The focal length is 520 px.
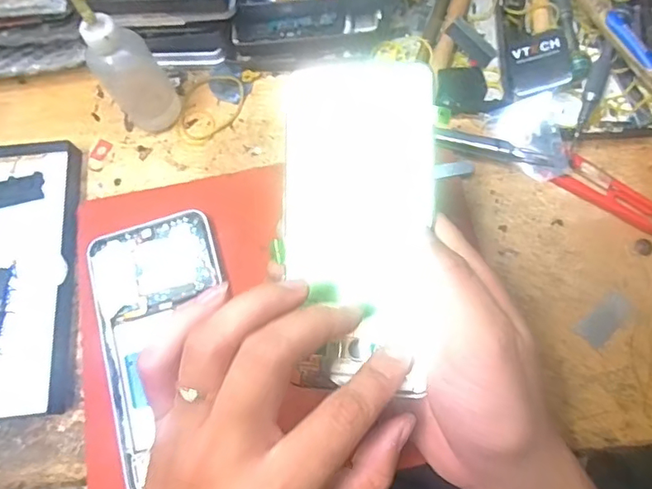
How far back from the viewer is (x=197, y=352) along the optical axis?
20.2cm

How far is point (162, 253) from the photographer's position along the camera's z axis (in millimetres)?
342

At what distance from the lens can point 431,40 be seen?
36.8 cm

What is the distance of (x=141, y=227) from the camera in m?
0.345

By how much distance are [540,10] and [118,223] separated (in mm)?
321

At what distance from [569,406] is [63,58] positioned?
15.73 inches

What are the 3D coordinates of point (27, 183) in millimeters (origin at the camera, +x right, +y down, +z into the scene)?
(-201, -41, 371)

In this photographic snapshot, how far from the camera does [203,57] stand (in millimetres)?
373

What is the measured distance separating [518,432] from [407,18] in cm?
29.9

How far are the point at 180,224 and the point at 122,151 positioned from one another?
77mm

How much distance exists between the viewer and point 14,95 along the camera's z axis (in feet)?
1.291

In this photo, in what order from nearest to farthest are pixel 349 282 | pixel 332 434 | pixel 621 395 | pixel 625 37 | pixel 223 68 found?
pixel 332 434
pixel 349 282
pixel 621 395
pixel 625 37
pixel 223 68

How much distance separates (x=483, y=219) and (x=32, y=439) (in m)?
0.306

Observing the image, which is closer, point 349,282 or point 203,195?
point 349,282

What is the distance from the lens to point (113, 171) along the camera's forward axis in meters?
0.375

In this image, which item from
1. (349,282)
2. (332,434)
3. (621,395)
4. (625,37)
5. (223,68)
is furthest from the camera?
(223,68)

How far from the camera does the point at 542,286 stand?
322 mm

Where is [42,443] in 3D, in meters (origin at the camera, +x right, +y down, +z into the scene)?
(-0.167, 0.118, 0.325)

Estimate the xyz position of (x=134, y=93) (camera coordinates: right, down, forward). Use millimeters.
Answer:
(-122, -97, 347)

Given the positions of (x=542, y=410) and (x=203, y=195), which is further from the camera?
(x=203, y=195)

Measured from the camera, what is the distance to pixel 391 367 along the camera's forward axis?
0.751 ft

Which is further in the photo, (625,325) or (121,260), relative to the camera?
(121,260)

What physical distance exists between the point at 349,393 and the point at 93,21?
0.246 meters
